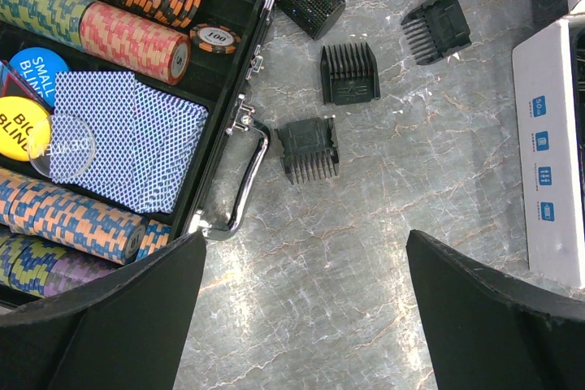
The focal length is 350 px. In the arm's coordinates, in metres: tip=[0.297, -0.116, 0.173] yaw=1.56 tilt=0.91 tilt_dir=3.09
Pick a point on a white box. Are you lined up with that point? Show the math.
White box: pixel (542, 61)
Where the gripper would land if lowered straight down: (298, 221)
Gap right in the picture ≈ 0.196 m
Gap up in the picture ≈ 0.129 m
Picture right, in the arm's axes = (cos(yaw), sin(yaw)) = (cos(1.56), sin(1.56)) = (0.011, 1.000)
Picture up, in the arm's axes = (-sin(yaw), cos(yaw)) = (-1.000, 0.011)
Move = gap right × picture right + gap up × picture up = 0.196 × (0.011, 1.000) + 0.129 × (-1.000, 0.011) = (-0.127, 0.197) m
Goal = tip + move = (0.297, -0.116) + (-0.127, 0.197) = (0.170, 0.081) m
Distance to move = √((-0.127)² + 0.197²) = 0.234 m
Lined up (within 0.02 m)? 0.234 ≥ 0.02, so no
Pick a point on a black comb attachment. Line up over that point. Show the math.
Black comb attachment: pixel (348, 60)
Where the gripper would land if lowered straight down: (298, 221)
Gap right in the picture ≈ 0.044 m
Gap up in the picture ≈ 0.138 m
Picture right, in the arm's axes = (cos(yaw), sin(yaw)) = (cos(1.56), sin(1.56)) = (0.011, 1.000)
Picture up, in the arm's axes = (-sin(yaw), cos(yaw)) = (-1.000, 0.011)
Move = gap right × picture right + gap up × picture up = 0.044 × (0.011, 1.000) + 0.138 × (-1.000, 0.011) = (-0.138, 0.046) m
Goal = tip + move = (0.297, -0.116) + (-0.138, 0.046) = (0.159, -0.070) m
Distance to move = √((-0.138)² + 0.046²) = 0.145 m
Lined up already (within 0.02 m)? 0.145 ≥ 0.02, so no
